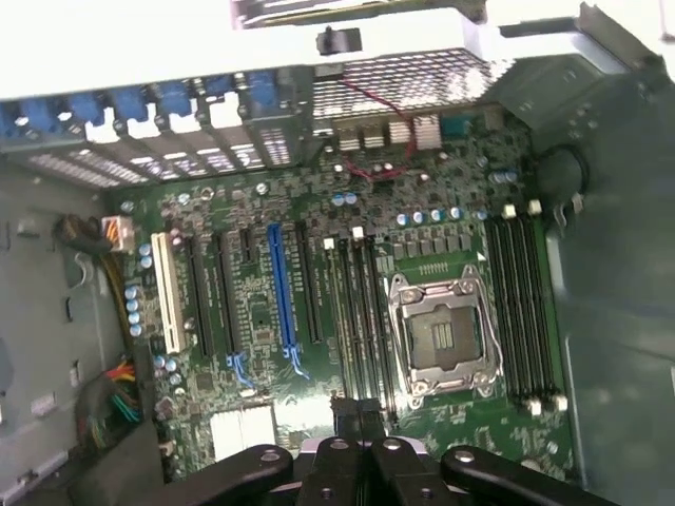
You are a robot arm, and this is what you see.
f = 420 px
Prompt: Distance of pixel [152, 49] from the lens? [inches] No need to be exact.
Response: Looks like 6 inches.

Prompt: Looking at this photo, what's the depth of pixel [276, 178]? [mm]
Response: Estimated at 319 millimeters.

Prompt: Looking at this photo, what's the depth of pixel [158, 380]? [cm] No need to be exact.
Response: I'd say 31 centimeters.

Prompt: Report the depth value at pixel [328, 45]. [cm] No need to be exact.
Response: Maybe 17 centimeters.

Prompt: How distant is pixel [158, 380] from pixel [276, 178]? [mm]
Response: Estimated: 176 millimeters.

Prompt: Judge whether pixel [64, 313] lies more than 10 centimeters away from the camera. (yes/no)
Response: yes

